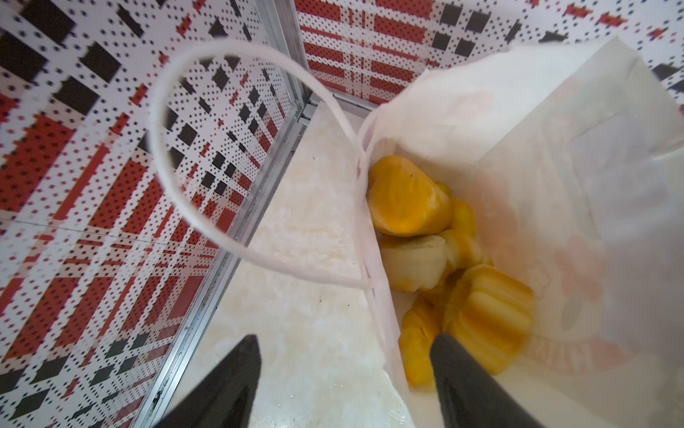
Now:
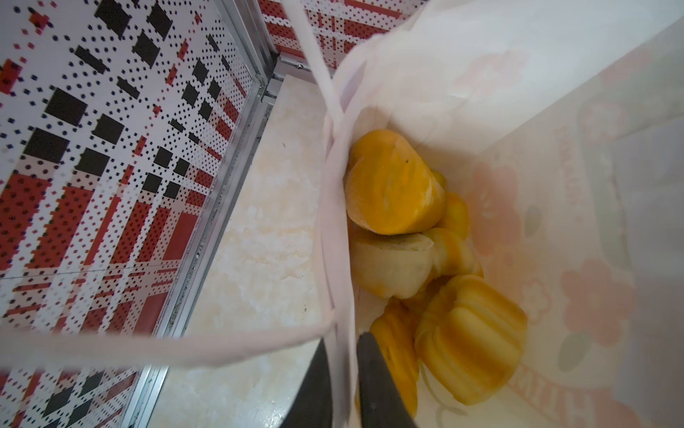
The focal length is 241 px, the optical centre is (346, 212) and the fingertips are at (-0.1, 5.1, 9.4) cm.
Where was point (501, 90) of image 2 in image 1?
[477, 119]
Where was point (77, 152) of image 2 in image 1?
[166, 149]
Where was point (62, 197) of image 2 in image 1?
[151, 181]
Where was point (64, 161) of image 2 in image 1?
[157, 155]
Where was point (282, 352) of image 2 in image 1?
[297, 336]
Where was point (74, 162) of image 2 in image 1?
[163, 156]
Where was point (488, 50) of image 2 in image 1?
[464, 93]
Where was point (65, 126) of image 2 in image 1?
[163, 129]
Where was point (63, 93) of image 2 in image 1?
[166, 107]
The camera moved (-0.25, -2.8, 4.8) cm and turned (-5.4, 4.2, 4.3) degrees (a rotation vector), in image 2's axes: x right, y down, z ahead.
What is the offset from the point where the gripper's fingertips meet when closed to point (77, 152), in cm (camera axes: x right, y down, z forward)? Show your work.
Same point in image 1: (166, 149)
Lens distortion: small
With the camera's turn undone = (166, 149) rotated by (5.4, -4.2, -4.3) degrees = (125, 135)
Shift in x = 125 - 77 = 48 px
Pixels from centre = 125 - 346 = -221 px
Depth = (focal length * move right - pixels from centre * move ahead) / shift = (241 * (-0.25) - (-221) * 4.8) / 48 = (-60.25 - (-1060.8)) / 48 = 1000.55 / 48 = 20.8 cm
Right of the camera: about -23.4 cm
Down from the camera: about -4.8 cm
Offset = (right, down, depth) - fingertips = (-23.4, -4.8, 20.8) - (-0.1, 5.1, 9.4) = (-23.3, -9.9, 11.4) cm
Is that point where the fingertips would close? no
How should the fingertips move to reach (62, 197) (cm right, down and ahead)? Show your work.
Same point in image 1: (151, 181)
Lens distortion: small
With the camera's turn undone = (151, 181) rotated by (5.4, -4.2, -4.3) degrees = (114, 171)
Shift in x = 114 - 62 = 52 px
Pixels from centre = 114 - 346 = -232 px
Depth = (focal length * move right - pixels from centre * move ahead) / shift = (241 * (-0.25) - (-232) * 4.8) / 52 = (-60.25 - (-1113.6)) / 52 = 1053.35 / 52 = 20.3 cm
Right of the camera: about -24.1 cm
Down from the camera: about -1.2 cm
Offset = (right, down, depth) - fingertips = (-24.1, -1.2, 20.3) - (-0.1, 5.1, 9.4) = (-24.0, -6.3, 10.9) cm
Is that point where the fingertips would close? no
